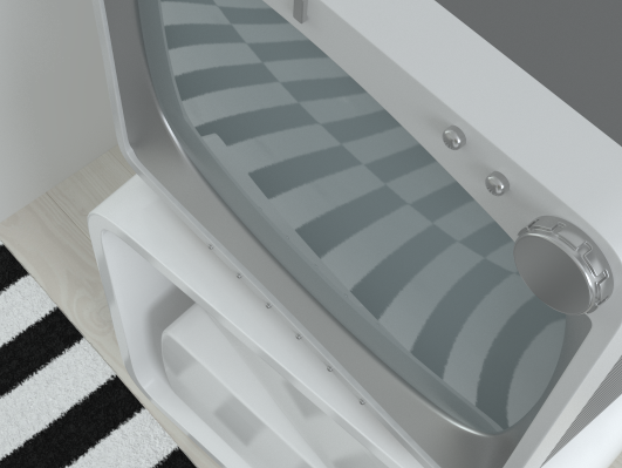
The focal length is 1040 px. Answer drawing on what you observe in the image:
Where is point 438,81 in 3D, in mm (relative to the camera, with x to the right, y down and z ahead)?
(56, -67, 470)

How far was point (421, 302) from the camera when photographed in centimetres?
62

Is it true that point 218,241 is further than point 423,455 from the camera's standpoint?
Yes

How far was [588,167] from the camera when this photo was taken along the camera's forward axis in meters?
0.45

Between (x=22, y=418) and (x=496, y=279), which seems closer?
(x=496, y=279)

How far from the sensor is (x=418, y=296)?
2.04ft

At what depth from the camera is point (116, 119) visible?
2.68 ft

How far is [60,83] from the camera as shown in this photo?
131 cm

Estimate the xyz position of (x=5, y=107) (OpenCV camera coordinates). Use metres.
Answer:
(-0.38, -0.16, 1.27)

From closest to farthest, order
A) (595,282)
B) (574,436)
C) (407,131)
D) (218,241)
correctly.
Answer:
(595,282), (407,131), (574,436), (218,241)

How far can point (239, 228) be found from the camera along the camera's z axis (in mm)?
810

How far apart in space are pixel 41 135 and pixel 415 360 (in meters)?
0.81

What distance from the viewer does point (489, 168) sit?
467 millimetres

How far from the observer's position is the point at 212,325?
3.45 feet

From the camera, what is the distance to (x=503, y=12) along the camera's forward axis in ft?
1.62

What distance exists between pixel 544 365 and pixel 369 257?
0.12m

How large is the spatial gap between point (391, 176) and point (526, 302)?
0.10 metres

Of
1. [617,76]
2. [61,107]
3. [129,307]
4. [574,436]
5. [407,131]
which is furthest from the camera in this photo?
[61,107]

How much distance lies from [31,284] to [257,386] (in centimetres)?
48

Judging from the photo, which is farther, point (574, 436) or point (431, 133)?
point (574, 436)

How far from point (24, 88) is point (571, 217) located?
0.96 metres

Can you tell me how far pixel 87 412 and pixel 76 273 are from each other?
20 cm

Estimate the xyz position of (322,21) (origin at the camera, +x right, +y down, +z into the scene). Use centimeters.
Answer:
(1, -10, 50)
